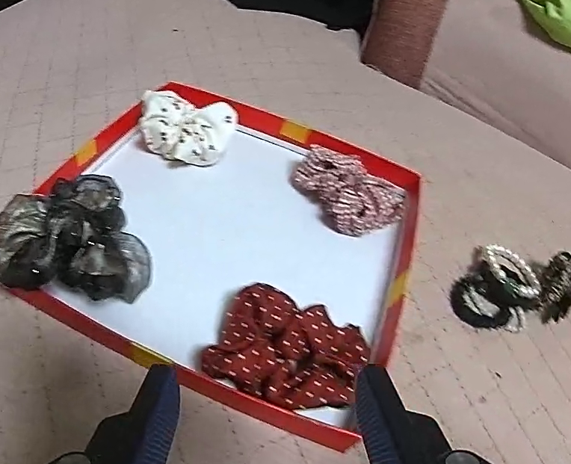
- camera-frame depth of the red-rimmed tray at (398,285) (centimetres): 33
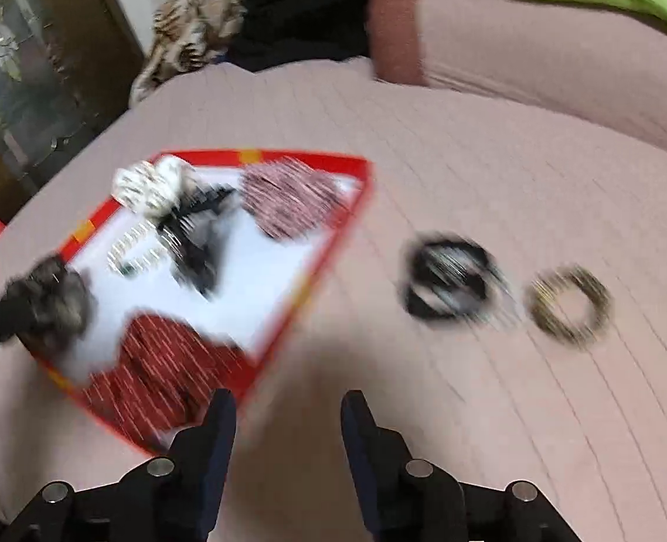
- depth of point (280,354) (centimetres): 21
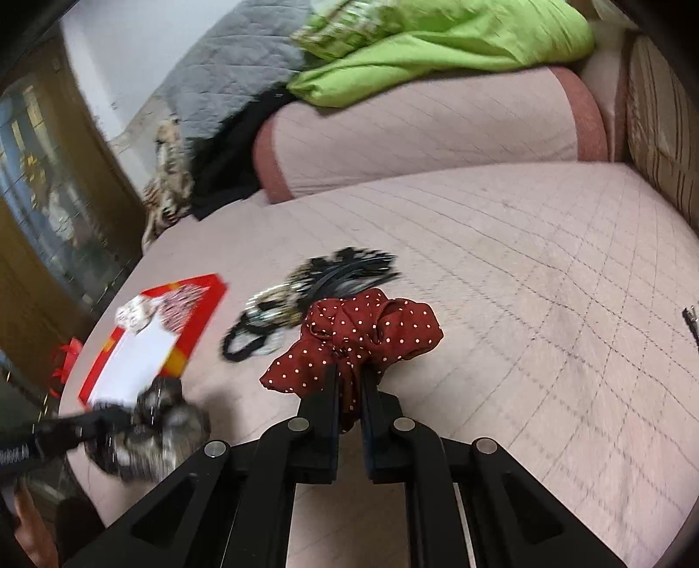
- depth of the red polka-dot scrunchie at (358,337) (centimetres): 12
